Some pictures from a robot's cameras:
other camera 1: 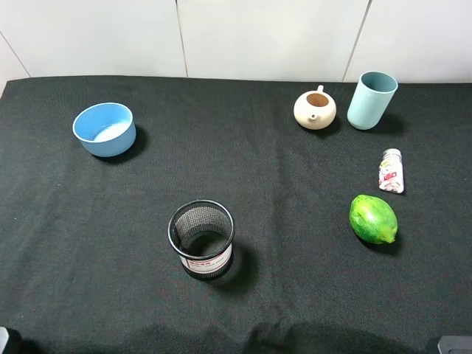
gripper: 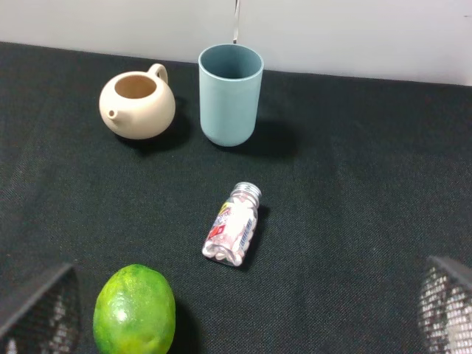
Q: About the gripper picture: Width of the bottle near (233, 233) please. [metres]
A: 0.039
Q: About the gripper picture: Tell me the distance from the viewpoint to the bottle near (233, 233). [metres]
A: 0.411
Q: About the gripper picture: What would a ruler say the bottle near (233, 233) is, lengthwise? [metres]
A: 0.087
